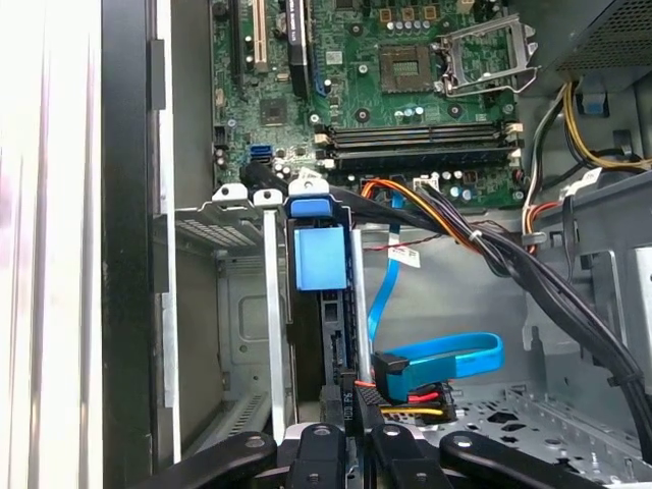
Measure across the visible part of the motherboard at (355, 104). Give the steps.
Real size ~ 24.8 cm
Endpoints: (214, 104), (517, 104)
Size in the image = 517 - 214 = 303 px
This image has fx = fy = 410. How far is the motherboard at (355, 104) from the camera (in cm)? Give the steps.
Depth = focal length * real size / size in the image = 410 * 24.8 / 303 = 33.6 cm
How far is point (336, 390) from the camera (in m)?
0.161
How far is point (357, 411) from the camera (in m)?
0.152
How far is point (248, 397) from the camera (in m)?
0.306
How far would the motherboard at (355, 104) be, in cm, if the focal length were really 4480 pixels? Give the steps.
Depth = focal length * real size / size in the image = 4480 * 24.8 / 303 = 366.7 cm
